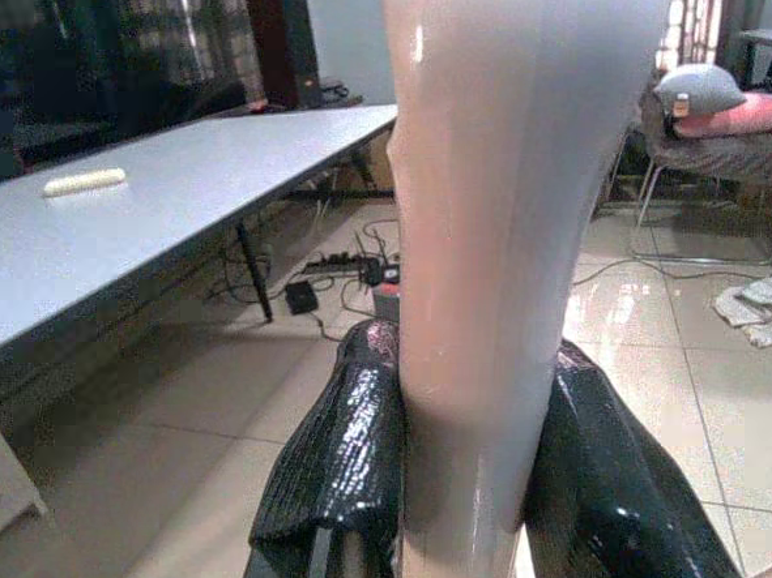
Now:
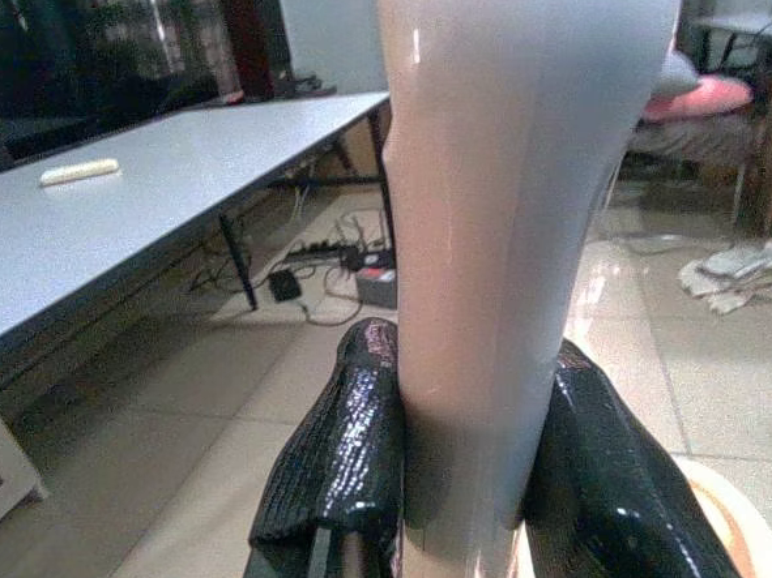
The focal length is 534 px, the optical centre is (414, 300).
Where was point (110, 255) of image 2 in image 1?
[99, 273]
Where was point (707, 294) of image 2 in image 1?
[746, 324]
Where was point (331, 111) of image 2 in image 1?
[355, 121]
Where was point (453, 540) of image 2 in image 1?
moved
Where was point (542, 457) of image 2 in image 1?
on the gripper
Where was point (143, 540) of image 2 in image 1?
[138, 564]
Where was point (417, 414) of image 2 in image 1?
on the gripper
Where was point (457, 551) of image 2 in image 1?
moved
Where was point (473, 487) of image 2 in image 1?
moved
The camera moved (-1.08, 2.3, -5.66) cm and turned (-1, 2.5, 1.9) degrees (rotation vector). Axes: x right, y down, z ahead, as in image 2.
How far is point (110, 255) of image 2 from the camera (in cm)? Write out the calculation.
In image 1: (99, 273)
Lens distortion: small
Without the rotation = (99, 273) rotated by (1, -2.5, -1.9) degrees = (66, 274)
Parallax in x = 66 - 110 = -44 px
Pixels from centre = 66 - 414 = -348 px
Depth = (focal length · move right - pixels from centre · move ahead) / parallax = (534 · (-1.08) - (-348) · (-5.66)) / (-44) = (-576.72 - 1969.68) / (-44) = -2546.4 / (-44) = 57.9 cm
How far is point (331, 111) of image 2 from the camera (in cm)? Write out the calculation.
In image 1: (355, 121)
Lens distortion: small
Without the rotation = (355, 121) rotated by (1, -2.5, -1.9) degrees = (325, 112)
Parallax in x = 325 - 331 = -6 px, too small to triangulate
Depth by eye ≈ 117.7 cm
